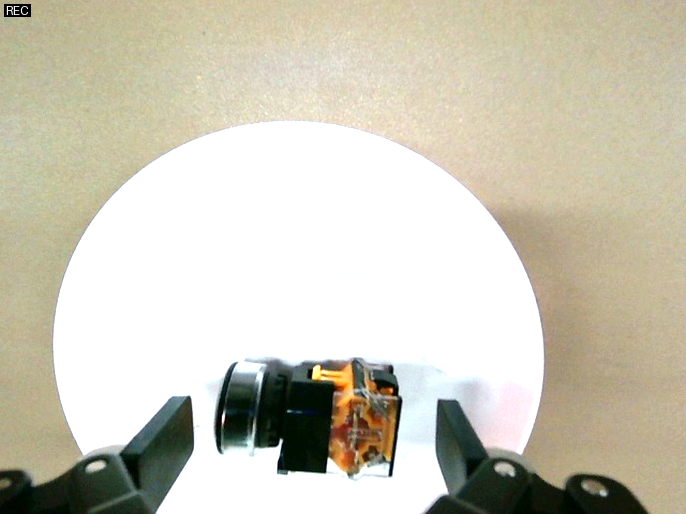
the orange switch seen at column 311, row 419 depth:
14.8 centimetres
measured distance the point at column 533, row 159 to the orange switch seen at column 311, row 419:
12.8 centimetres
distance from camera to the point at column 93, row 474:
10.2 centimetres
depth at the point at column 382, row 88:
15.5 centimetres
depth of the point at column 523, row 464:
10.7 centimetres
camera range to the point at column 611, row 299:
16.6 centimetres
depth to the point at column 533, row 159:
15.8 centimetres
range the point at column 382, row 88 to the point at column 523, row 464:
13.1 centimetres
